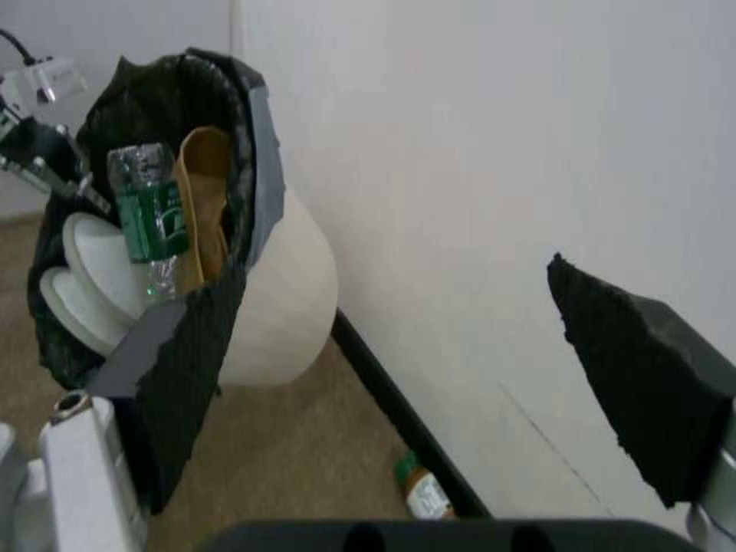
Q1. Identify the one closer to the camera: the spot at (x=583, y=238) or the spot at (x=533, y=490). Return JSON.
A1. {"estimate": "spot at (x=583, y=238)"}

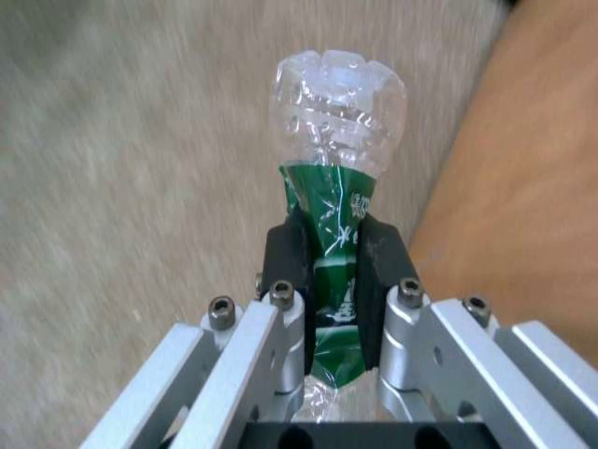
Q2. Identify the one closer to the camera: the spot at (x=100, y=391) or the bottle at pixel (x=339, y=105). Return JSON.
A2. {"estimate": "bottle at pixel (x=339, y=105)"}

